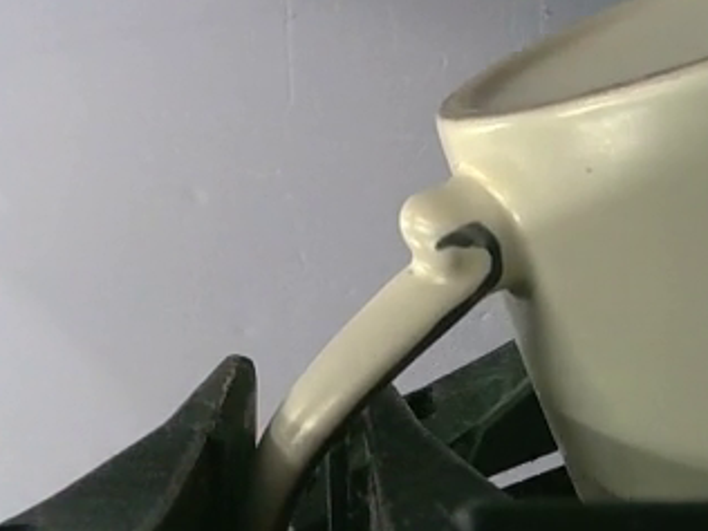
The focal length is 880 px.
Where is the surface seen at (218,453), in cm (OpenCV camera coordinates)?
(-1.5, 2.1, 9.8)

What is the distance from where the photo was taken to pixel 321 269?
0.69 m

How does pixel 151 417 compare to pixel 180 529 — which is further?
pixel 151 417

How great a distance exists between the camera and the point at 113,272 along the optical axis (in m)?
0.69

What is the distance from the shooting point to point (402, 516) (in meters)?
0.08

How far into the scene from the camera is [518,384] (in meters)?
0.20

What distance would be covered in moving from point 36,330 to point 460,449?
1.859 feet

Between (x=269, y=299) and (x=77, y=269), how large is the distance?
6.03 inches

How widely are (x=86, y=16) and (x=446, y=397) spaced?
570mm

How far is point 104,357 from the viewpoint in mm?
692

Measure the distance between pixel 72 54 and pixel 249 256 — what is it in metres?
0.21

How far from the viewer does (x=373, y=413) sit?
113 mm

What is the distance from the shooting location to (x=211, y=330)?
689 millimetres

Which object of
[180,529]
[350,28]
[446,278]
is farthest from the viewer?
[350,28]

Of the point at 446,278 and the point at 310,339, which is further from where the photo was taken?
the point at 310,339

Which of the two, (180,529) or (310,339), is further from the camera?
(310,339)

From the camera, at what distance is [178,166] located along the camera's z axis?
68.2cm

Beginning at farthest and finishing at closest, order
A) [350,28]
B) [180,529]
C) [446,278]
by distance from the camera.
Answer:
1. [350,28]
2. [446,278]
3. [180,529]

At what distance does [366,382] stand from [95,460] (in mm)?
639

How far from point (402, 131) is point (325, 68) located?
7.5 centimetres

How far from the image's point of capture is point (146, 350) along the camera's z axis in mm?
691

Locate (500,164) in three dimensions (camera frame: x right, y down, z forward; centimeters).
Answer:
(2.0, -1.3, 11.9)

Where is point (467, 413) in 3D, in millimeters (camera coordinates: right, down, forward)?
(25, 33, 198)
